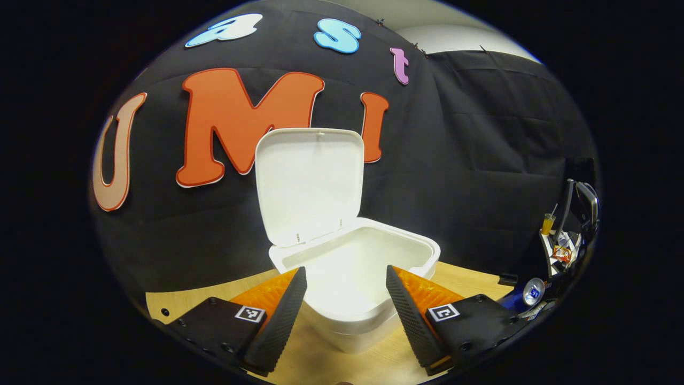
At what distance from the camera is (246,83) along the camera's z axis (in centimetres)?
24.5

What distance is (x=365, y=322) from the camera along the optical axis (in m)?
0.121

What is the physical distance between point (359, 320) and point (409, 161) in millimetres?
717

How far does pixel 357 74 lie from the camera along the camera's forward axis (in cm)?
42.5

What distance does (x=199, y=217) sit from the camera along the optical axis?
0.288 meters

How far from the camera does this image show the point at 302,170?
24.1 cm

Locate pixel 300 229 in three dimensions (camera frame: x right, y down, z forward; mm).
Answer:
(-68, 60, 261)

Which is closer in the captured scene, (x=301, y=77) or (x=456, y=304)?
(x=456, y=304)

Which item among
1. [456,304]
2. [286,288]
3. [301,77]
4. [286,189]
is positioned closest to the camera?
[456,304]

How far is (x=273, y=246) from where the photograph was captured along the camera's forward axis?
240 mm

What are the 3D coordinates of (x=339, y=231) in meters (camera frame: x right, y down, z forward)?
(-0.006, 0.073, 0.308)

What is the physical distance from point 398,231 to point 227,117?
16.51 inches

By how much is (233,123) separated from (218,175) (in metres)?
0.129

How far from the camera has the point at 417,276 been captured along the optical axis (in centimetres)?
11.7

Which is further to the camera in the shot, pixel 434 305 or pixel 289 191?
pixel 289 191

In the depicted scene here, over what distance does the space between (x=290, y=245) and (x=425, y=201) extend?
28.43 inches

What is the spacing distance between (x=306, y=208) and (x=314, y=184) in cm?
4.4

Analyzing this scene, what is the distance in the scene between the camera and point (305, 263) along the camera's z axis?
0.268m

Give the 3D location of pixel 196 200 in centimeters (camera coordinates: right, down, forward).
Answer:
(-32.3, 1.1, 27.4)

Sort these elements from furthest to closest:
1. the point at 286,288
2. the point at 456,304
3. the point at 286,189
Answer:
1. the point at 286,189
2. the point at 286,288
3. the point at 456,304

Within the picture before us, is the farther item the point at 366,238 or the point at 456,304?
the point at 366,238

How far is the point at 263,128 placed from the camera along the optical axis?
329 mm

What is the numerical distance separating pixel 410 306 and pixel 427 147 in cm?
81.2
